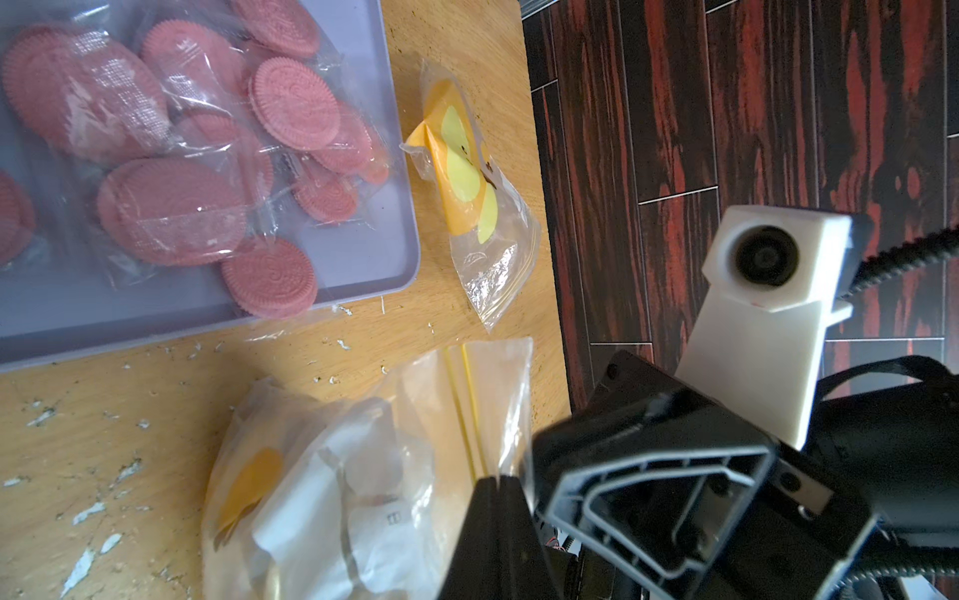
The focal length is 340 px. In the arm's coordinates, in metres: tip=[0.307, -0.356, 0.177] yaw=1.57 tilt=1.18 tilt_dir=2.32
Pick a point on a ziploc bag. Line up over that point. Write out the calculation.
Ziploc bag: at (491, 221)
Where the gripper would land: (230, 447)
Offset right in the picture ≈ 0.154 m
Offset up in the picture ≈ 0.161 m
Picture right, in the arm's axes = (cos(yaw), sin(yaw)) = (cos(1.57), sin(1.57)) = (0.001, 1.000)
Picture up, in the arm's axes = (-sin(yaw), cos(yaw)) = (-1.000, 0.001)
Move = offset right · picture right + offset up · picture up = 0.154 · (0.001, 1.000) + 0.161 · (-1.000, 0.001) = (-0.161, 0.154) m
Goal = tip + move = (0.307, -0.356) + (-0.161, 0.154) = (0.146, -0.202) m
Distance to move = √((-0.161)² + 0.154²) = 0.223 m
Lined up to begin with (within 0.02 m)? 0.223 ≥ 0.02, so no
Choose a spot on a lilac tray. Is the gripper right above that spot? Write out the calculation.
Lilac tray: at (185, 307)
Where the gripper would land: (230, 447)
Offset right in the picture ≈ -0.024 m
Offset up in the picture ≈ 0.063 m
Picture right, in the arm's axes = (cos(yaw), sin(yaw)) = (cos(1.57), sin(1.57)) = (0.001, 1.000)
Picture up, in the arm's axes = (-sin(yaw), cos(yaw)) = (-1.000, 0.001)
Move = offset right · picture right + offset up · picture up = -0.024 · (0.001, 1.000) + 0.063 · (-1.000, 0.001) = (-0.063, -0.024) m
Goal = tip + move = (0.307, -0.356) + (-0.063, -0.024) = (0.244, -0.380) m
Distance to move = √((-0.063)² + (-0.024)²) = 0.067 m
Lined up (within 0.02 m)? 0.067 ≥ 0.02, so no
